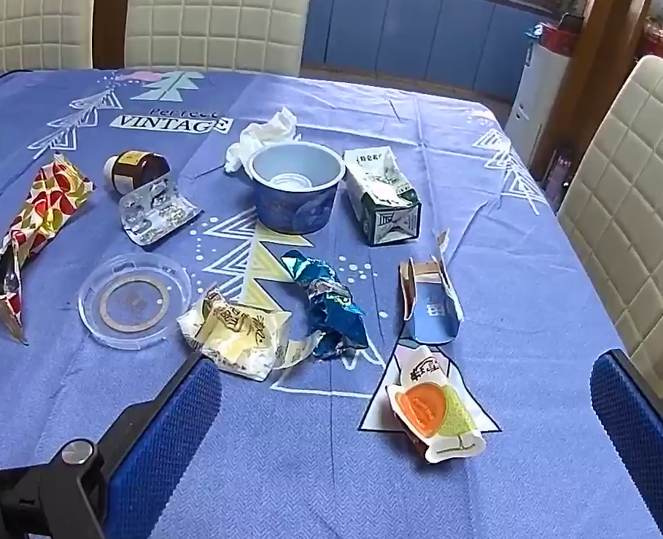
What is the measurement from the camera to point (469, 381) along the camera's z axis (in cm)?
29.1

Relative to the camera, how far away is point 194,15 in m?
0.770

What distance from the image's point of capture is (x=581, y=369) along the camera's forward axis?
30.0cm

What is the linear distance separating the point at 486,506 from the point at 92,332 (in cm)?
27.7

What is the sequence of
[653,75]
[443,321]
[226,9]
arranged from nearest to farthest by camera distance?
[443,321] → [653,75] → [226,9]

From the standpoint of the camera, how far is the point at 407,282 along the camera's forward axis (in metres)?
0.340

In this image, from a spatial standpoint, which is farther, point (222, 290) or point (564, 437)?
point (222, 290)

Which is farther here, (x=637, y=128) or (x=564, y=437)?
(x=637, y=128)

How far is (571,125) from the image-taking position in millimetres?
1824

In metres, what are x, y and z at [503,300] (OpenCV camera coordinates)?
(0.140, 0.027, 0.351)

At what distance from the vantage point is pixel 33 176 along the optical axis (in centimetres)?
42.0

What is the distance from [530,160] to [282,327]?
2.122 m

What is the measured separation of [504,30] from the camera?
2.639 meters

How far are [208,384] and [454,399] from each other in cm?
16.7

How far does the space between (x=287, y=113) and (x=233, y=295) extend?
0.764 ft

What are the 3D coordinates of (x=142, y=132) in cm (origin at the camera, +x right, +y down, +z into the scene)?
(-23.9, -16.2, 50.7)

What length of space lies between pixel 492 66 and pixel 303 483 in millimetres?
3231

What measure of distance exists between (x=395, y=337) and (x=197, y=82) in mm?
534

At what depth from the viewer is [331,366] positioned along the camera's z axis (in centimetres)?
29.3

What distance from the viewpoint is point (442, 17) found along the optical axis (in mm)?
2651

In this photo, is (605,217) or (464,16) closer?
(605,217)

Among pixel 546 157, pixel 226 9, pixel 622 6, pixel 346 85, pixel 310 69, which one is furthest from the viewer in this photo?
pixel 310 69

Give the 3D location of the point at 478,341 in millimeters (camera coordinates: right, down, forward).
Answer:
(106, 54, 317)
